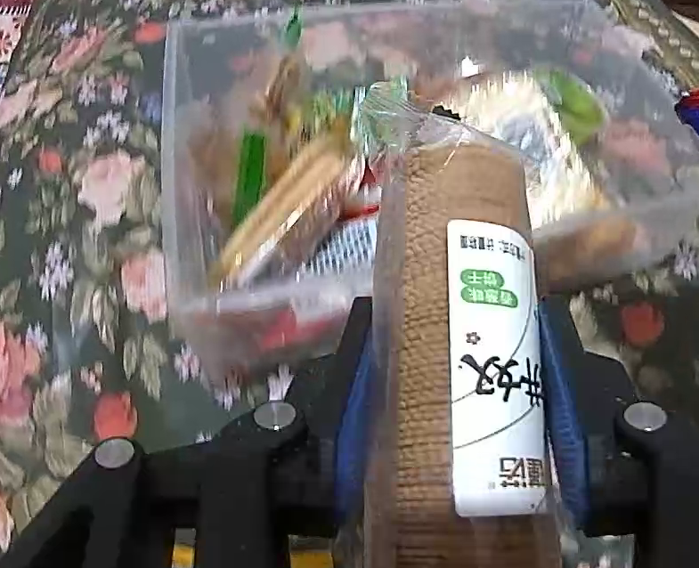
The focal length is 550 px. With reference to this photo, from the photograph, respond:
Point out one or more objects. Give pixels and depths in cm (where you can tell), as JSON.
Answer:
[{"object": "clear plastic bin", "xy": [207, 293]}, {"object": "yellow packet", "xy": [311, 564], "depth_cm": 19.7}]

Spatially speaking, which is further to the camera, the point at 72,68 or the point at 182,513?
the point at 72,68

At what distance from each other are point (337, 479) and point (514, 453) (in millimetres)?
31

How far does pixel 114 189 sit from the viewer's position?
0.289 meters

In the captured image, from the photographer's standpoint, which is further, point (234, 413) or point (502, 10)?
point (502, 10)

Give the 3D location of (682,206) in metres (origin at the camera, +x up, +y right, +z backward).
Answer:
(0.031, 0.150, -0.214)

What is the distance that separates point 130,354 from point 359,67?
0.648 ft

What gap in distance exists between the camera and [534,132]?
0.220m

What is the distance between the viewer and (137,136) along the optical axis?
1.022 ft

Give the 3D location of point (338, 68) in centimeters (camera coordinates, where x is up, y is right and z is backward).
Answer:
(11.9, -0.9, -28.9)

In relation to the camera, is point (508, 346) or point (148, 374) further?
point (148, 374)

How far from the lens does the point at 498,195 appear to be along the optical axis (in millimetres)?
109

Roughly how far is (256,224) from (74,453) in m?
0.148

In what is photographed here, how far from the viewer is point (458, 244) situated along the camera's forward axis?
0.337 ft

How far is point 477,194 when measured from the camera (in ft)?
0.355

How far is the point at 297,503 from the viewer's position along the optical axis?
2.86 inches

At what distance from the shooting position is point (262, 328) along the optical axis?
8.03 inches

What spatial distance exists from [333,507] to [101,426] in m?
0.209
